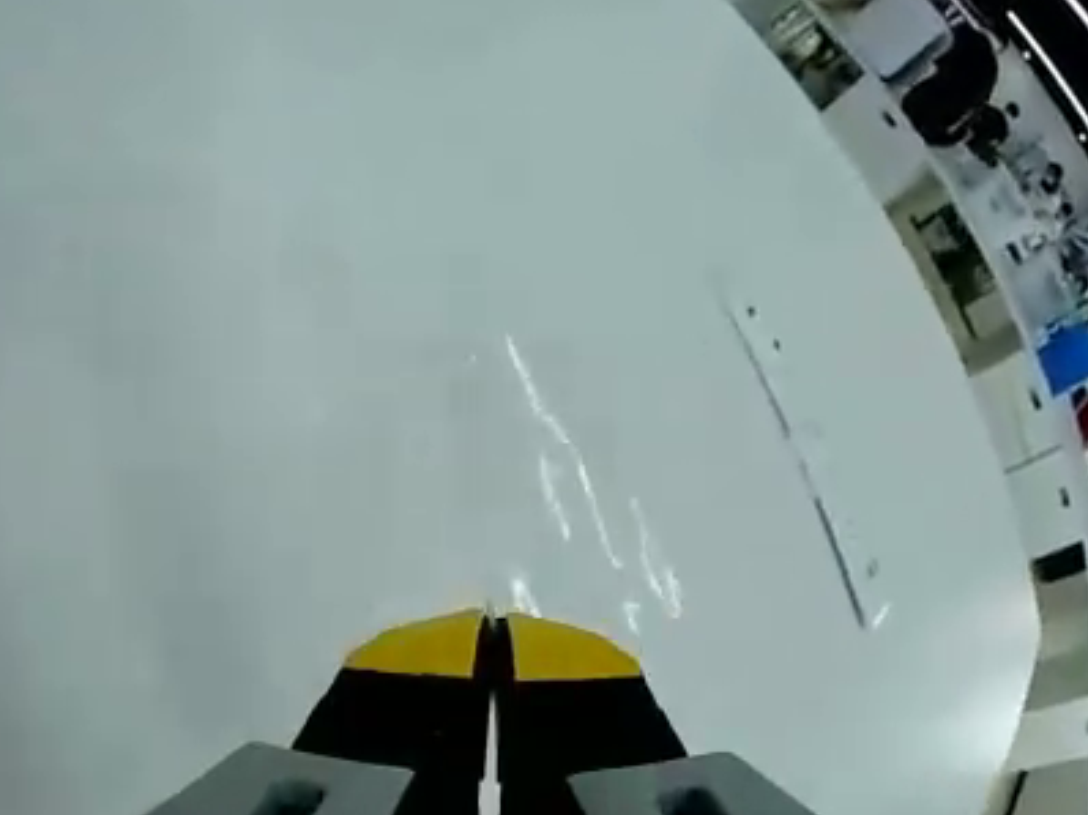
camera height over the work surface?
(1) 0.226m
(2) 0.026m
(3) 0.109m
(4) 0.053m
1
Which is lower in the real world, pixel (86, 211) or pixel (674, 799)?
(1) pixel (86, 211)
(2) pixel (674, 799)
1
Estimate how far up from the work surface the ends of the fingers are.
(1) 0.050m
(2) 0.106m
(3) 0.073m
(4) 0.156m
2
